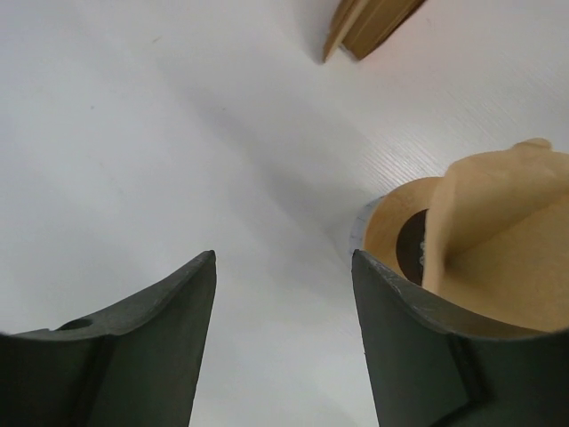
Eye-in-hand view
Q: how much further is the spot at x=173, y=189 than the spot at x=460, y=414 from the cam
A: Around 32.6 cm, I think.
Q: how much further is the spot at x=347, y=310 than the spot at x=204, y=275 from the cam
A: Around 25.2 cm, I think.
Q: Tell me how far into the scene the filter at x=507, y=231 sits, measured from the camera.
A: The camera is 21.1 cm from the filter at x=507, y=231.
